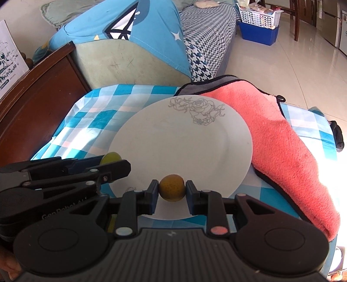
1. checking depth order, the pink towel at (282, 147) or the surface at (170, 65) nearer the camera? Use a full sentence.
Measured from the camera, the closer of the pink towel at (282, 147) and the surface at (170, 65) is the pink towel at (282, 147).
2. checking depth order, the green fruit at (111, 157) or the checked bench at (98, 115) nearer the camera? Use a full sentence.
Measured from the camera, the closer of the green fruit at (111, 157) and the checked bench at (98, 115) is the green fruit.
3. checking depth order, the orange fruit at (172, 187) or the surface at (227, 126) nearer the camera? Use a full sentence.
Measured from the camera, the closer of the orange fruit at (172, 187) and the surface at (227, 126) is the orange fruit at (172, 187).
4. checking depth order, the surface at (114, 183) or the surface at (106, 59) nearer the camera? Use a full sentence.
Measured from the camera, the closer of the surface at (114, 183) and the surface at (106, 59) is the surface at (114, 183).
